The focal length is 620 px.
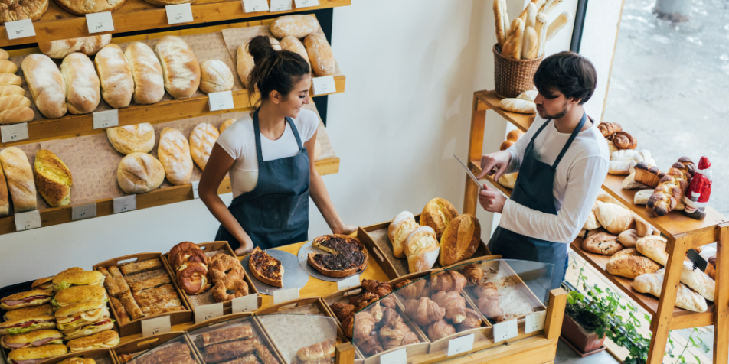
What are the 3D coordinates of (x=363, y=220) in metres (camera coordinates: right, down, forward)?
(-0.01, 0.28, 4.38)

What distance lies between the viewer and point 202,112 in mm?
2701

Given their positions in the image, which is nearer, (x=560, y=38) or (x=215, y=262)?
(x=215, y=262)

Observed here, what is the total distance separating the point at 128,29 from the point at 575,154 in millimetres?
1766

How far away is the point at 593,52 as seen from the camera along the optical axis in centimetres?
373

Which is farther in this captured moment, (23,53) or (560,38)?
(560,38)

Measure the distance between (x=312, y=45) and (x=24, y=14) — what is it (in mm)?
1232

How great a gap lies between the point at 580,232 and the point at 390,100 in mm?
1502

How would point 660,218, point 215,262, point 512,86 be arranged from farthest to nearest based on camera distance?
1. point 512,86
2. point 660,218
3. point 215,262

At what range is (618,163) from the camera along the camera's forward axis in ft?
9.57

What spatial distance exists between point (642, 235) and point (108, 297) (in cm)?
239

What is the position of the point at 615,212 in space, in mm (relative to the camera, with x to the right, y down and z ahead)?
(1247, 150, 3063)

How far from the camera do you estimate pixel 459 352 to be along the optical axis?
1930 millimetres

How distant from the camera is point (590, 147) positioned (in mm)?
2208

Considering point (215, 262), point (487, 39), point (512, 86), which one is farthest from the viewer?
point (487, 39)

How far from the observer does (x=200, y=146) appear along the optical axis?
9.79 feet

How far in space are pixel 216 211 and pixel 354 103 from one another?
1571 millimetres

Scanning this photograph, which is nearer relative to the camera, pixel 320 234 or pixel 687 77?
pixel 687 77

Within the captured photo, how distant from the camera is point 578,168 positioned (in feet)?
7.26

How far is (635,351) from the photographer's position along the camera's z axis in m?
3.08

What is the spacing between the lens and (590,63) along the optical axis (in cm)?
211

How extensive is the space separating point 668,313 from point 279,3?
2.09 meters

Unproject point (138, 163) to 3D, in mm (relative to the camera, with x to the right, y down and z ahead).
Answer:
(-1007, -83, 2736)
